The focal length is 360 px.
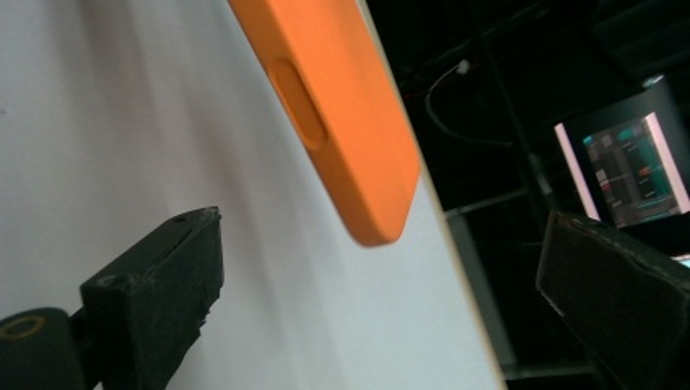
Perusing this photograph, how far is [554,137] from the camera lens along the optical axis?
1.295 meters

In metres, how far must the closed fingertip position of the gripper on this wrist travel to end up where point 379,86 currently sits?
0.059

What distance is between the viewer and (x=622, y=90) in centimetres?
115.8

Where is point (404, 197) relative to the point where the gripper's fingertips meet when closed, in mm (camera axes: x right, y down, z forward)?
(13, -6, 18)

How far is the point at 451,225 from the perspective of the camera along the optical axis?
1.669 m

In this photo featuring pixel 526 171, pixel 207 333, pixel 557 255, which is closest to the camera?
pixel 557 255

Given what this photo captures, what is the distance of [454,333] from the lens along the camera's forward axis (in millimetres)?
353

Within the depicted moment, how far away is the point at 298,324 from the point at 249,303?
3.4 cm

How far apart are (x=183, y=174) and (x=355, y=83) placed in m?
0.089

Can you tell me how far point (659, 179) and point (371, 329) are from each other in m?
1.421

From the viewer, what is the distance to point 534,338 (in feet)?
5.168

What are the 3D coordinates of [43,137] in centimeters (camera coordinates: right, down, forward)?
(-10.1, -1.9, 11.8)

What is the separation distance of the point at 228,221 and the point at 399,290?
0.552 feet

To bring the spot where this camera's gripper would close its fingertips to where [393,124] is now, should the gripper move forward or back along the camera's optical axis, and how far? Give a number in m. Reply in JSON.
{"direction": "forward", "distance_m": 0.029}

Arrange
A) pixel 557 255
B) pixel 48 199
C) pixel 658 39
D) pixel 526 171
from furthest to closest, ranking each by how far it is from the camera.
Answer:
pixel 658 39 → pixel 526 171 → pixel 48 199 → pixel 557 255

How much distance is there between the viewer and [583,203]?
1292 mm

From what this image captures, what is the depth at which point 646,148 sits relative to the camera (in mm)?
1183

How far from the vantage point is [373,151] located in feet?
0.381

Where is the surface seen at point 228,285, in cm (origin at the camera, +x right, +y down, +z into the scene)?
(-5.2, 4.0, 15.8)

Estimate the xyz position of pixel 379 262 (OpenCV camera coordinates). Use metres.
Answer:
(0.027, 0.053, 0.277)

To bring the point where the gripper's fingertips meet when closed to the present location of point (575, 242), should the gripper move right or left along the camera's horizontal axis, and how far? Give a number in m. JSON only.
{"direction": "right", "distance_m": 0.043}

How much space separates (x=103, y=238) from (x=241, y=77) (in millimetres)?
126

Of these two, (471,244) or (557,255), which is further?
(471,244)

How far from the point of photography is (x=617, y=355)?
0.070m

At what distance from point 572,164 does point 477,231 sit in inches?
19.55

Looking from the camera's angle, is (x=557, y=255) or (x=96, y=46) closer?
(x=557, y=255)

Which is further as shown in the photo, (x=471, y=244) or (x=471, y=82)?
(x=471, y=244)
